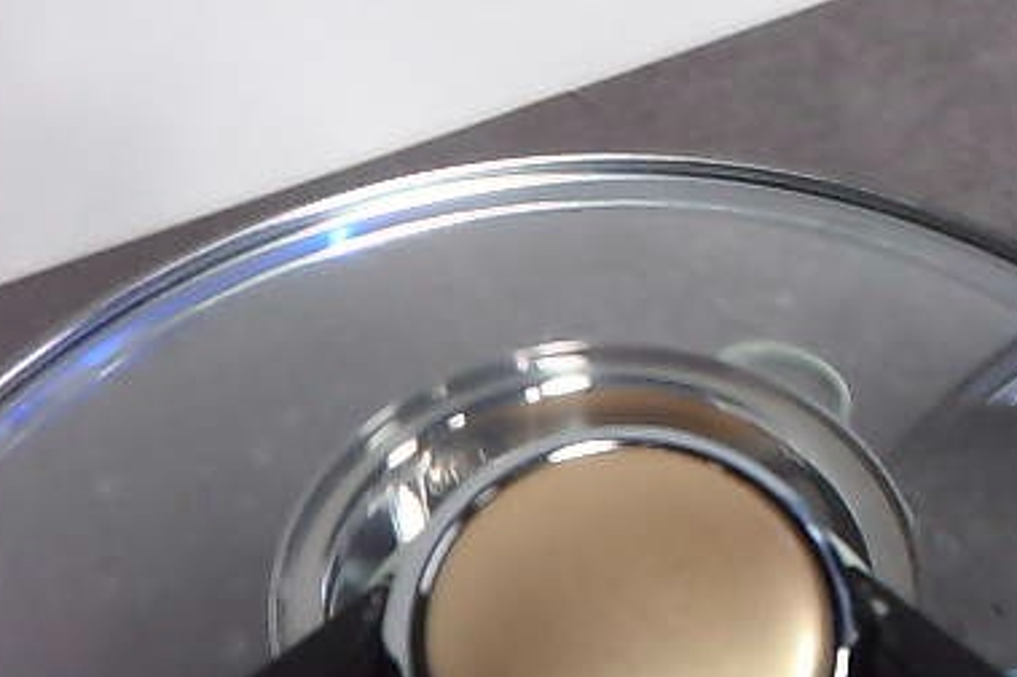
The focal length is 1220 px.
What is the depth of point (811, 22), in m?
1.02
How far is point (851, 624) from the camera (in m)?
0.10
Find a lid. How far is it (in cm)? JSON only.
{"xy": [63, 578], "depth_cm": 17.7}
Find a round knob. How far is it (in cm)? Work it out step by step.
Location: (631, 632)
Edges: (422, 640), (833, 640)
Apparent span = 833 - 422 = 411 px
Physical span ≈ 3.4 cm
Depth = focal length * physical span / apparent span = 1220 * 3.4 / 411 = 10.1 cm
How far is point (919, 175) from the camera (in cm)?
85.4
